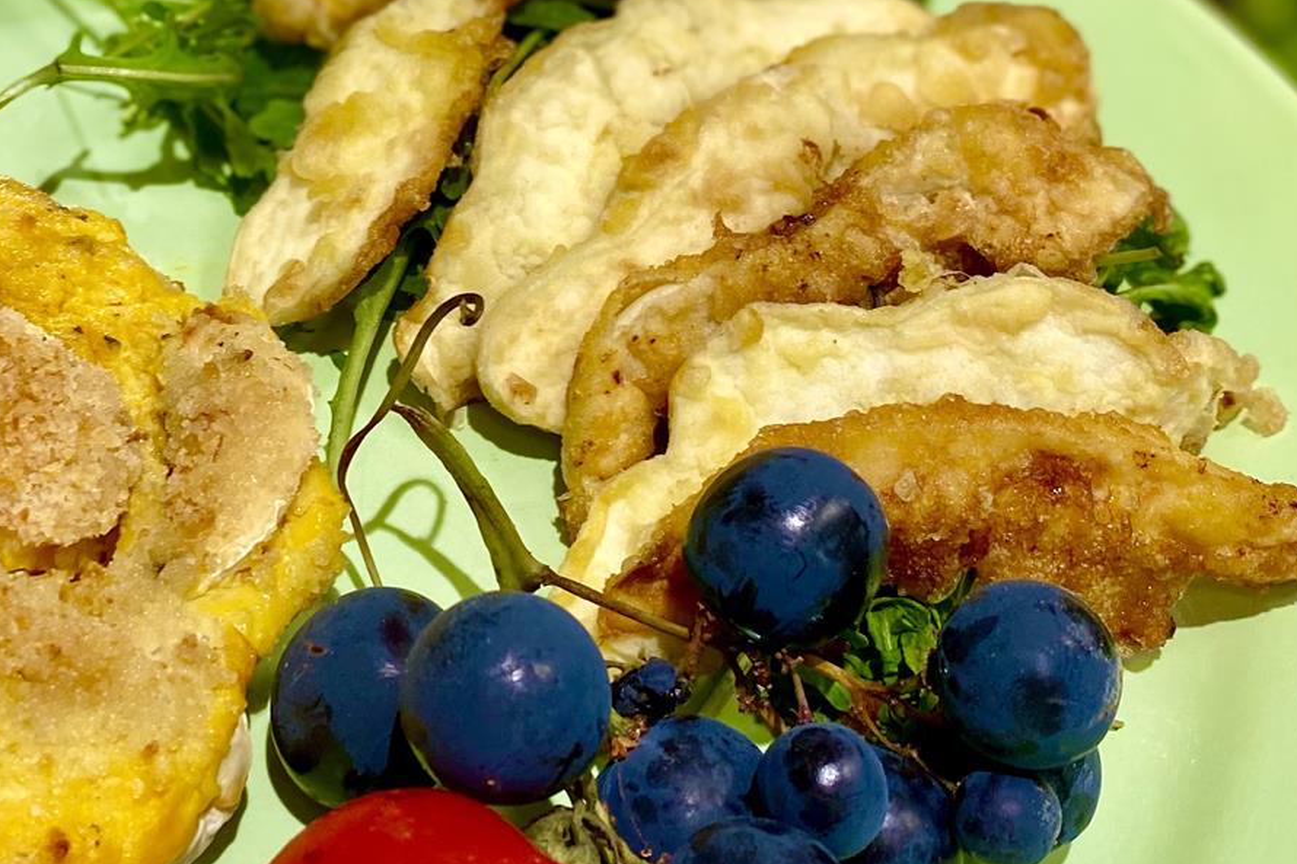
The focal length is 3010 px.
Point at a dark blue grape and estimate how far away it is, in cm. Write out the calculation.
Pixel: (784, 547)
Edge pixels: (738, 635), (838, 461)
Size in the image = sqrt((838 - 738)^2 + (635 - 461)^2) = 201 px
True size: about 2.0 cm
Depth = focal length * true size / size in the image = 3010 * 2.0 / 201 = 30.0 cm
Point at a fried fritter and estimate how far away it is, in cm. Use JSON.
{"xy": [1054, 510], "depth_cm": 31.4}
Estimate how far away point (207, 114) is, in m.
0.357
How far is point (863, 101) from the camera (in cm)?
35.6
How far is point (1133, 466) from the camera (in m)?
0.316
